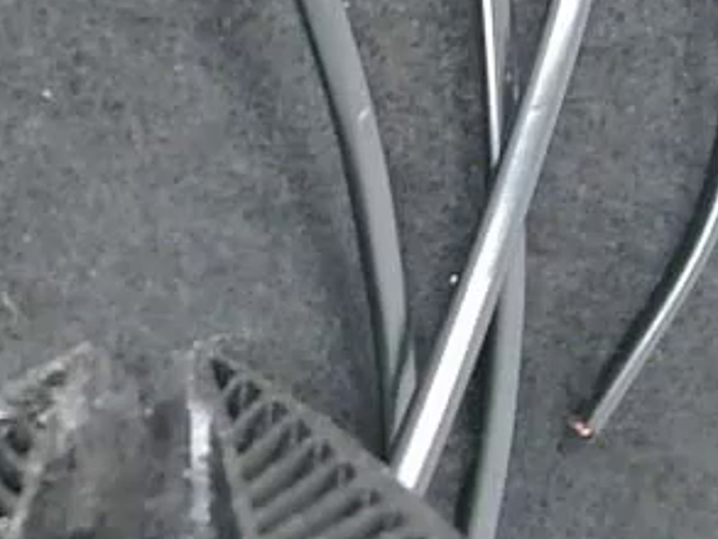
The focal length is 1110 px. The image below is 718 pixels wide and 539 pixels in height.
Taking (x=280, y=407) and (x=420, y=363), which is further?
(x=420, y=363)

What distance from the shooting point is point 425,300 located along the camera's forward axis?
0.145 metres

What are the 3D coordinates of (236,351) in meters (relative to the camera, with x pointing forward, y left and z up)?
(0.134, 0.015, -0.010)

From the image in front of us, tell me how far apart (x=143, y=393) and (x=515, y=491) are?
0.052m

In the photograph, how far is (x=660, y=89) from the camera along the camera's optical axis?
0.159 metres

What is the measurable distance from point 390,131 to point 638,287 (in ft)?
0.137

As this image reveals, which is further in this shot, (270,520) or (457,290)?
(457,290)

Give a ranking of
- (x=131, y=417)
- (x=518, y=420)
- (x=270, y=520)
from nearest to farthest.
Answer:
(x=270, y=520), (x=131, y=417), (x=518, y=420)

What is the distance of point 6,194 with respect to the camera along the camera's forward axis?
123 mm

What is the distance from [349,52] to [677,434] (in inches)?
2.75

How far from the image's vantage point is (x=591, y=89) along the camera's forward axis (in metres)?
0.154

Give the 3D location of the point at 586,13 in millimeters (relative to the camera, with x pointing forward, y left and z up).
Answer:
(152, -30, 34)

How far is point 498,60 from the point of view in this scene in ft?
0.482

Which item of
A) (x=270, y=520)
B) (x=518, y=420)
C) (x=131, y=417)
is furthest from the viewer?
(x=518, y=420)

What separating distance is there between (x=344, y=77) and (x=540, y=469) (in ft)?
0.190

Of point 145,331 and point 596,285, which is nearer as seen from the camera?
point 145,331

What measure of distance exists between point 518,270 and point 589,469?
0.029 m

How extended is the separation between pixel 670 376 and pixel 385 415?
43mm

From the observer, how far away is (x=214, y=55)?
0.435 ft

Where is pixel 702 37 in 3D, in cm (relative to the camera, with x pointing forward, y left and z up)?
(16.1, -4.7, 3.2)

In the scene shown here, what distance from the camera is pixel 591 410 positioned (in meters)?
0.155

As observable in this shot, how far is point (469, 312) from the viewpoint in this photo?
14.3 cm

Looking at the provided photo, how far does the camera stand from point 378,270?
0.140 meters
